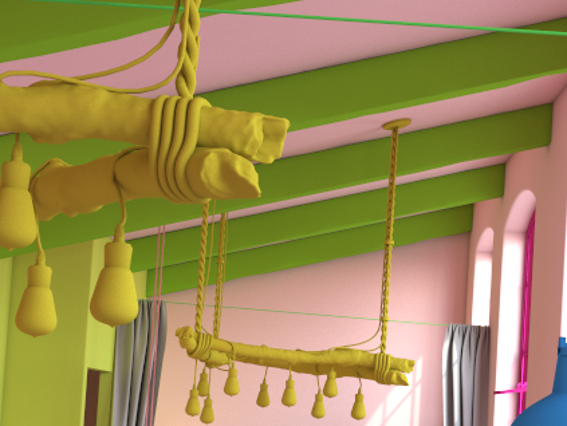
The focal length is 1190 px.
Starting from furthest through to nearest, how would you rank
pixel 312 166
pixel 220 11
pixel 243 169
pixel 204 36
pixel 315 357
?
pixel 312 166 > pixel 315 357 > pixel 204 36 > pixel 220 11 > pixel 243 169

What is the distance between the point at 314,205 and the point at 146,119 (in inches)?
319

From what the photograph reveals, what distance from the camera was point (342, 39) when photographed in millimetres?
6023

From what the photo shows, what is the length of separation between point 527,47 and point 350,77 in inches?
37.2

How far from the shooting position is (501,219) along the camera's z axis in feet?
34.1

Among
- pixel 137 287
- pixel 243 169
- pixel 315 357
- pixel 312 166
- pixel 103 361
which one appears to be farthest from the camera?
pixel 137 287

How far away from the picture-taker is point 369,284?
12507 millimetres

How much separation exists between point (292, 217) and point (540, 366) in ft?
9.90

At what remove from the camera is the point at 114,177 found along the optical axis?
2.53 metres

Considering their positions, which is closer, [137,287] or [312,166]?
[312,166]

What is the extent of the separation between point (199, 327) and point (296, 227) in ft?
9.76

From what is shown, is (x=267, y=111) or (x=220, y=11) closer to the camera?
(x=220, y=11)

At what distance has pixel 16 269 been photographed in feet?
30.6

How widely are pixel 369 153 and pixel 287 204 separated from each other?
1.97 meters

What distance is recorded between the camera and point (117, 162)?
8.31ft

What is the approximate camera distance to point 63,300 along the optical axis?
9.28 metres

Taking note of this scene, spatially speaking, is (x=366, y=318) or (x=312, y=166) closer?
(x=312, y=166)

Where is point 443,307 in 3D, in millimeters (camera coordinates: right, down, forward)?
(1670, 992, 12451)

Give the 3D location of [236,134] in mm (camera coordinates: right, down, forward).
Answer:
(-90, -148, 2302)

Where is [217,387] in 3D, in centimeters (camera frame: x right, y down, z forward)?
(-69, 183, 1236)

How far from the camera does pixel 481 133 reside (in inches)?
332

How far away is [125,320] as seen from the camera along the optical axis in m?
2.45

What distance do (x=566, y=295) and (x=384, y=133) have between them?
1.69 metres
